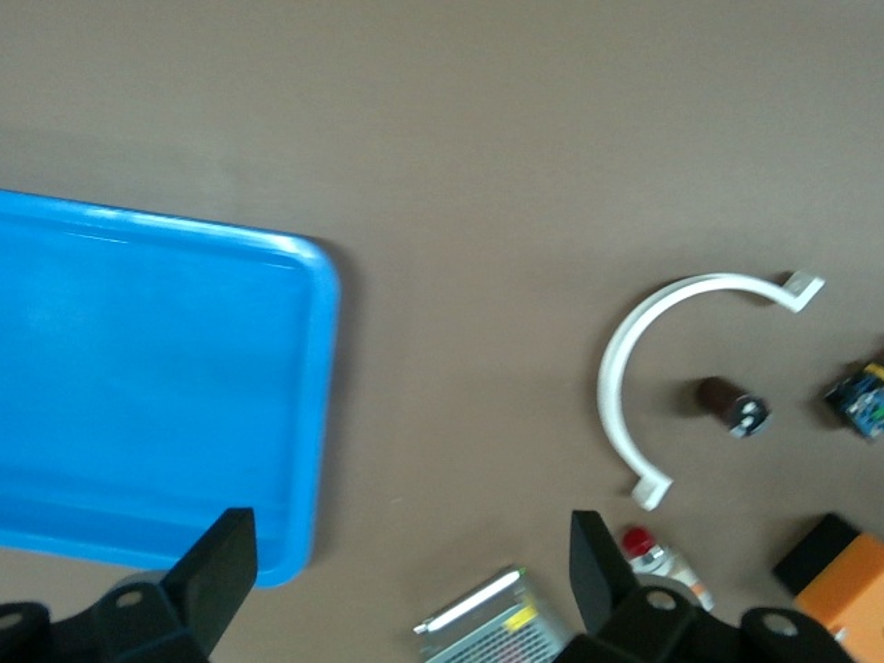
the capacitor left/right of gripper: right
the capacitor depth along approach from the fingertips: 19 centimetres
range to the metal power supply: 39 centimetres
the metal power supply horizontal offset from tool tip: right 4 centimetres
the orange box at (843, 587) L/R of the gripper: right
